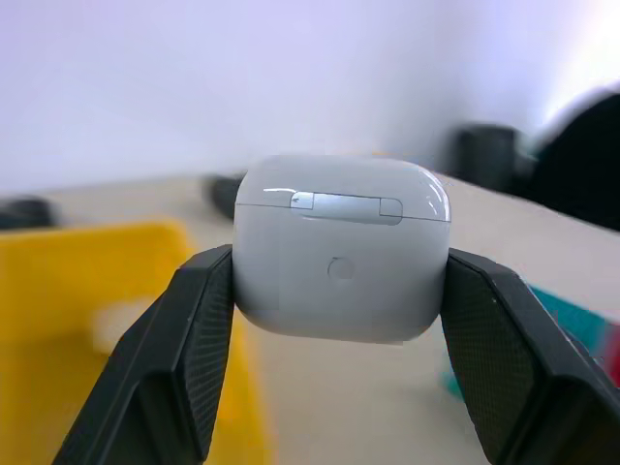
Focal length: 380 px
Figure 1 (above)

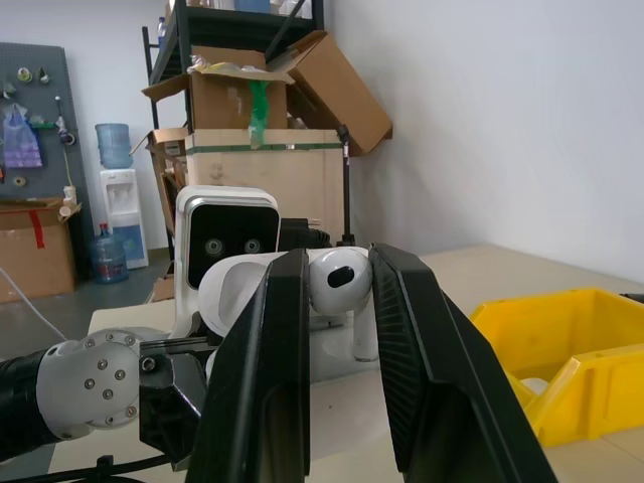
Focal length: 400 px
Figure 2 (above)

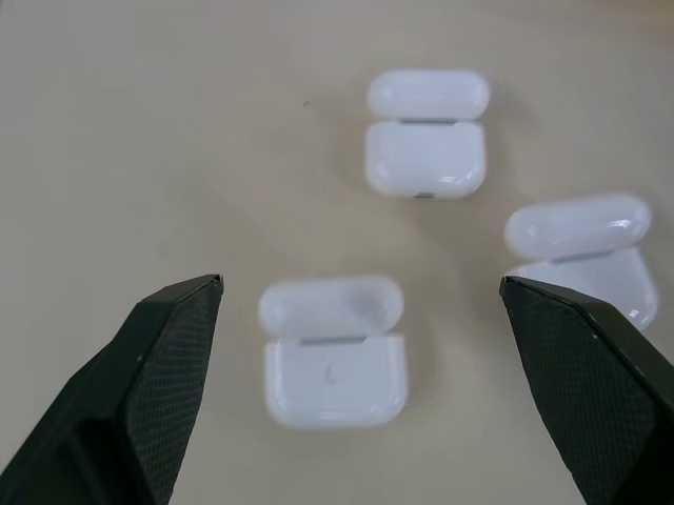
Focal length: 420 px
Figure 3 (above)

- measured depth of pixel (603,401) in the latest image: 66mm
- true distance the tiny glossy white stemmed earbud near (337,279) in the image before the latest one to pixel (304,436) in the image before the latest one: 38mm
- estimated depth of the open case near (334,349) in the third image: 136mm
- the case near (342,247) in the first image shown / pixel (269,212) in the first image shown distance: 19mm
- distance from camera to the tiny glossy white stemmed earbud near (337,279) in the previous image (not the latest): 92mm
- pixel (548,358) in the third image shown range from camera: 82mm
